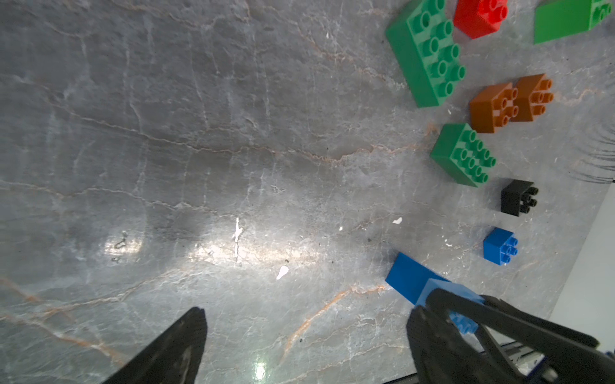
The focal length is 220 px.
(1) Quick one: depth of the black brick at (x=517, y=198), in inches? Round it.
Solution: 10
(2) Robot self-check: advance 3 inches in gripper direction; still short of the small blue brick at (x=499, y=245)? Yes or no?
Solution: yes
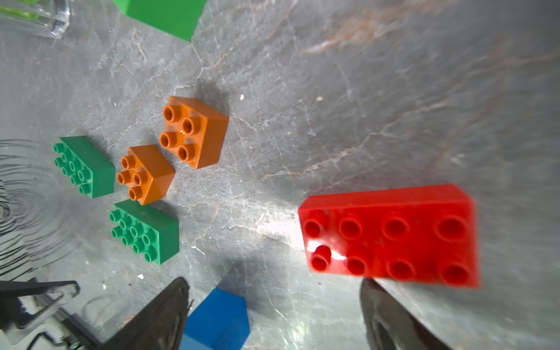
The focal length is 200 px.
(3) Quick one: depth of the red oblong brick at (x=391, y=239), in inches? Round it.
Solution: 3
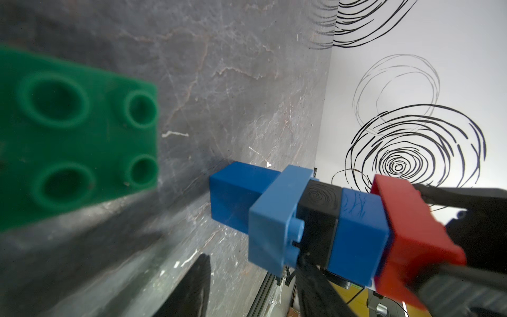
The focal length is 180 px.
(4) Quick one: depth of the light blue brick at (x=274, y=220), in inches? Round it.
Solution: 3
